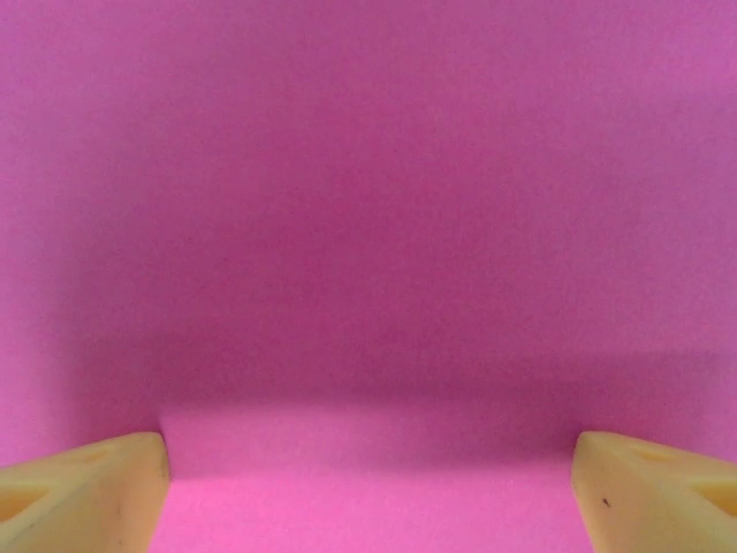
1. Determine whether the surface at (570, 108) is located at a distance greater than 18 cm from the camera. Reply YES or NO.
NO
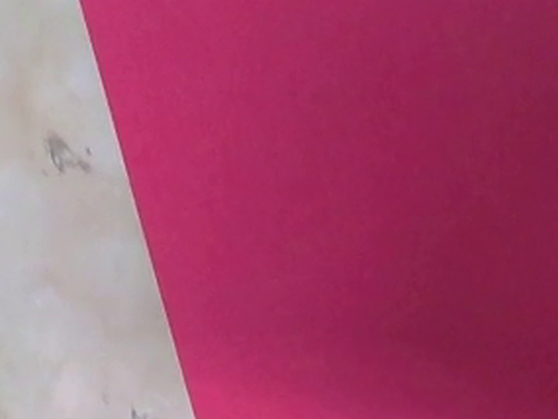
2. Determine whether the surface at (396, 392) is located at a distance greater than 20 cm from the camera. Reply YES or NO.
NO
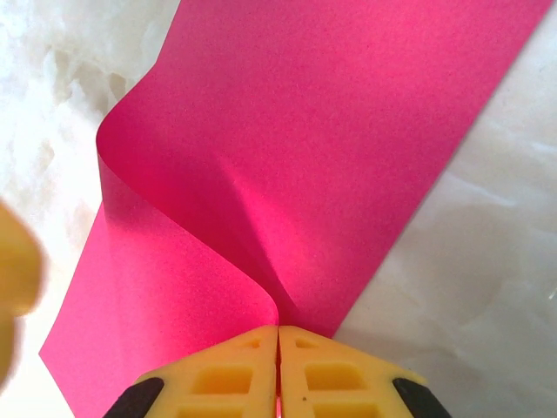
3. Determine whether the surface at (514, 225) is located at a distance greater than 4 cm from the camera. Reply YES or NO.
YES
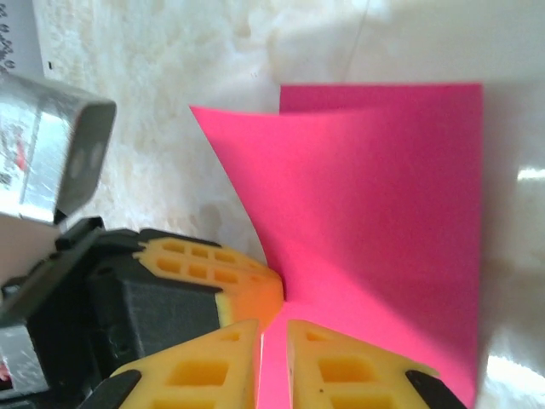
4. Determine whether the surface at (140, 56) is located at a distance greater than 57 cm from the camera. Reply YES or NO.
NO
